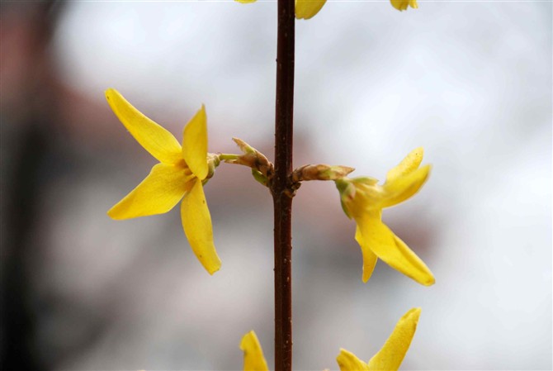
<question>What would a ruler say the yellow flower at pixel <170, 177> is, lengthwise? Roughly is fine.</question>
<answer>Maybe 34 millimetres.</answer>
<question>What's the 3D distance the yellow flower at pixel <170, 177> to the small bud at pixel <320, 173>? Roughly is fine.</question>
<answer>roughly 27 millimetres</answer>
<question>What's the camera's distance to the yellow flower at pixel <170, 177>? Roughly is fine.</question>
<answer>Roughly 158 millimetres from the viewpoint.</answer>
